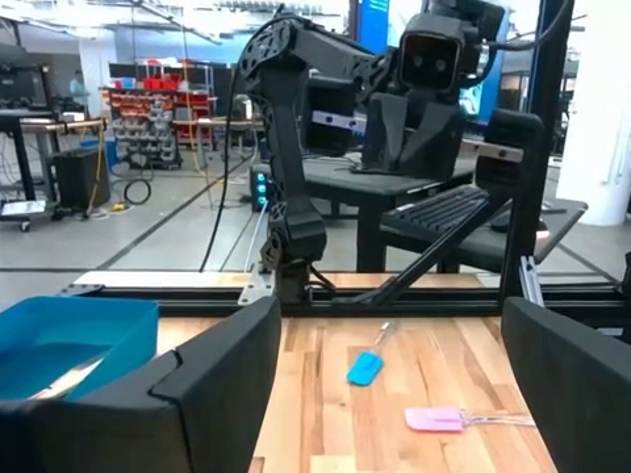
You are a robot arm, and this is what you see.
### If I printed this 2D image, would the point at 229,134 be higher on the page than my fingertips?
Yes.

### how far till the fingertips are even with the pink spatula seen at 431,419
About 0.272 m along the axis.

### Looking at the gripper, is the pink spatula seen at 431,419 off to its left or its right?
Right, that's it.

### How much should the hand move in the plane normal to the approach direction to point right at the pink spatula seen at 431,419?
It's 0.073 m to the right and 0.286 m down in the gripper's frame.

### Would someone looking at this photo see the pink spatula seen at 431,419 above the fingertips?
No.

